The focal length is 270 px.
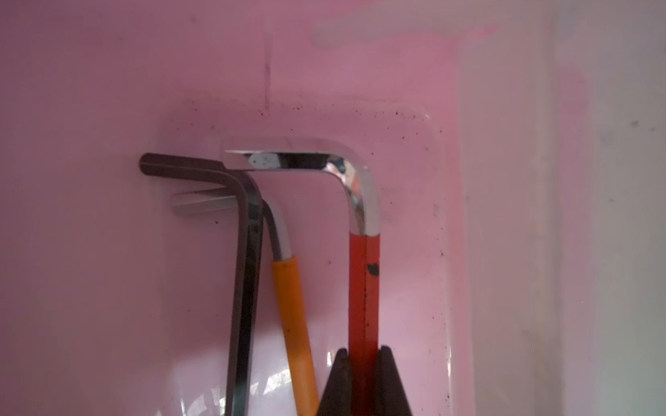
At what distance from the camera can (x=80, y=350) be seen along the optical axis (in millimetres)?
112

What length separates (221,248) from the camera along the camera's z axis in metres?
0.121

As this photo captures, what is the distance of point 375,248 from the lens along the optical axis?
8.2 centimetres

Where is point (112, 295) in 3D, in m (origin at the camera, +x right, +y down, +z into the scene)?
(-0.086, 0.032, 0.114)

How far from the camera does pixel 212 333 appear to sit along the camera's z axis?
0.401ft

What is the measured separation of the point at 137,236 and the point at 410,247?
4.81 inches

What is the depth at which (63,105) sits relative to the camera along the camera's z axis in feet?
0.358

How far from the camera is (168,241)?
117mm

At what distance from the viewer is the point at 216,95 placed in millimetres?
117

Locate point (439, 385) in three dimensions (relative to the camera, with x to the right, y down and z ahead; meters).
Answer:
(0.063, 0.097, 0.151)

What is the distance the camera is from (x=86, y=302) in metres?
0.112

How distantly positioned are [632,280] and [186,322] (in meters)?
0.302

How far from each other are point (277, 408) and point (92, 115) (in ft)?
0.453

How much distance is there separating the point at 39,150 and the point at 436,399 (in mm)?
212

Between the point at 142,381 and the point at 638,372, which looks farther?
the point at 638,372

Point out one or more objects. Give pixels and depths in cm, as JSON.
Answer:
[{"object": "orange-sleeved hex key", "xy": [292, 310], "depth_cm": 11.9}, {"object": "red-sleeved hex key", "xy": [363, 288], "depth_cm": 8.1}]

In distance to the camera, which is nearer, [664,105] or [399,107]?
[399,107]
